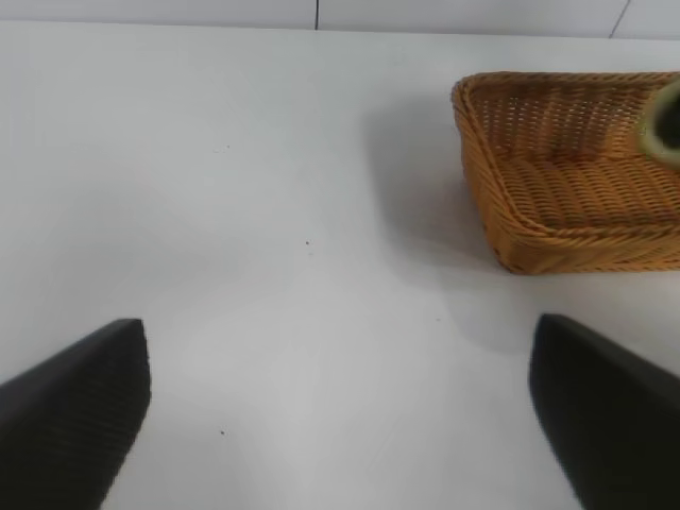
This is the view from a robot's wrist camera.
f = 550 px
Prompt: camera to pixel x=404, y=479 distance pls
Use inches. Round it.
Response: 14 inches.

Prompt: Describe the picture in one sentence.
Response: A brown wicker basket sits on a white surface, with a blurry pale green, rounded object at the right edge and two dark gripper fingers in the lower corners.

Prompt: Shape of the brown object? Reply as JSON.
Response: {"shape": "rectangular"}

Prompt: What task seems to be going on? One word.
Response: Unclear

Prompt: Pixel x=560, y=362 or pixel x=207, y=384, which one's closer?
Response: Pixel x=560, y=362.

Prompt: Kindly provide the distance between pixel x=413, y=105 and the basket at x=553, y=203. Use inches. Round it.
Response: 7 inches.

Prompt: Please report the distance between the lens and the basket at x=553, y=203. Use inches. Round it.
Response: 20 inches.

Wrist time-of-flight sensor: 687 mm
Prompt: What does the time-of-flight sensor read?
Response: The time-of-flight sensor reads 687 mm.

